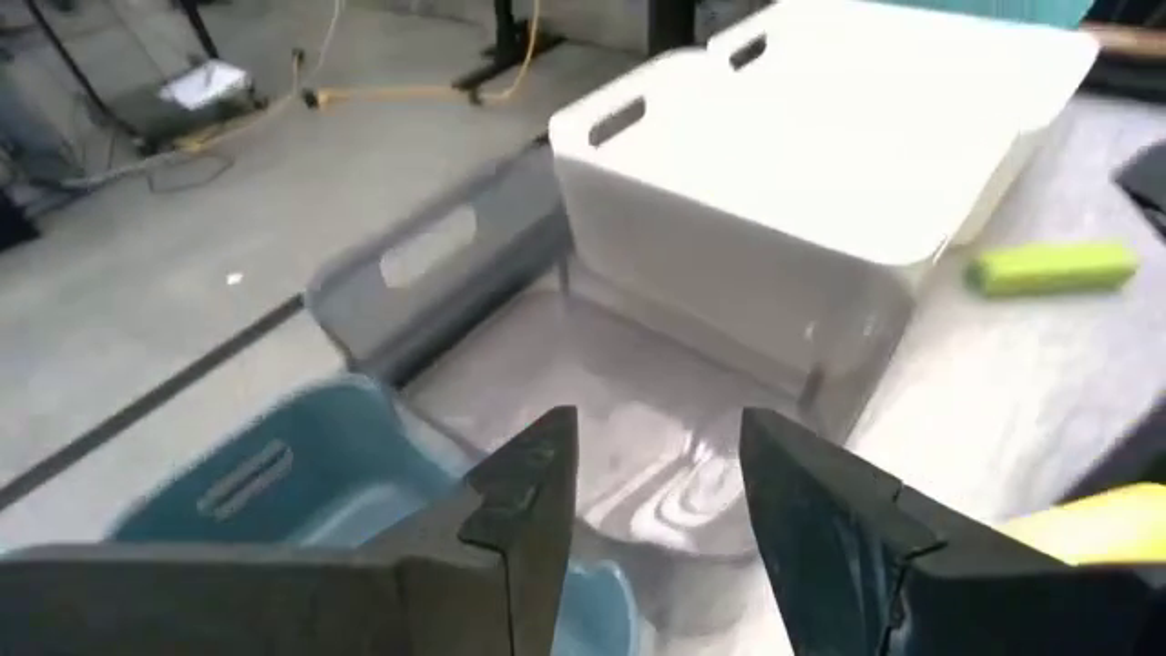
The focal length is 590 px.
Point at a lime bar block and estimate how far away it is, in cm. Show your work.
Pixel: (1043, 266)
Opposite edges: (1051, 244), (1054, 293)
Apparent span = √((1054 - 1051)² + (293 - 244)²) = 49 px
Actual span ≈ 2.7 cm
Distance from the camera = focal length · actual span / apparent span = 590 · 2.7 / 49 = 32.5 cm
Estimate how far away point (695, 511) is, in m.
0.24
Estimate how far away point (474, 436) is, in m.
0.27
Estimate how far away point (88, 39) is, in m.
2.65
